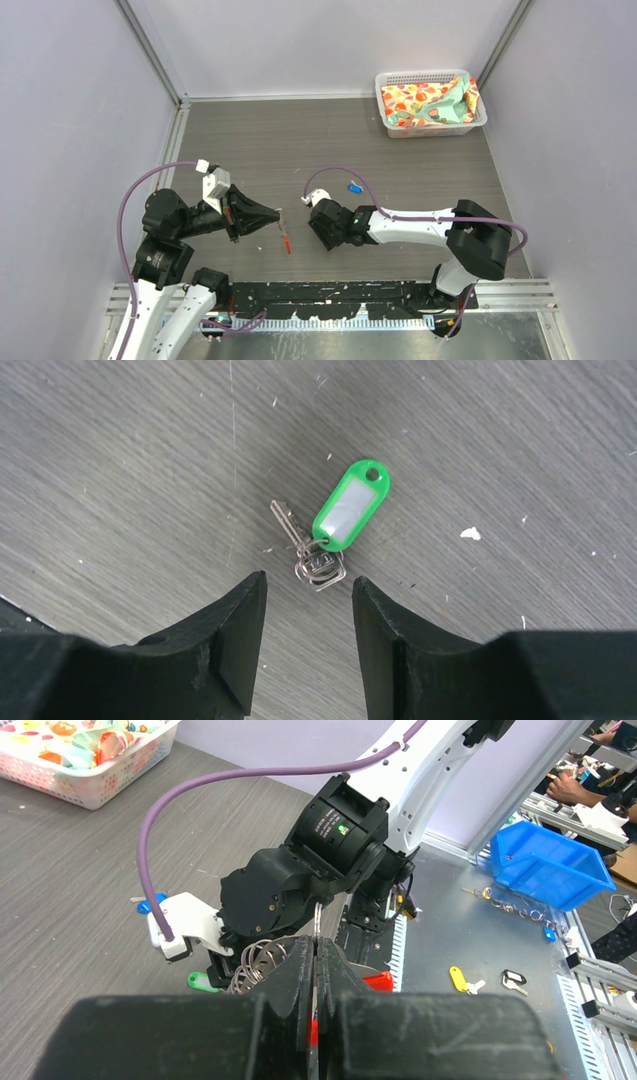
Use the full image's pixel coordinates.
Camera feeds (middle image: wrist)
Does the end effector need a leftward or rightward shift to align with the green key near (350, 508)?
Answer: right
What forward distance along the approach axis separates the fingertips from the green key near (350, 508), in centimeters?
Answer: 3.0
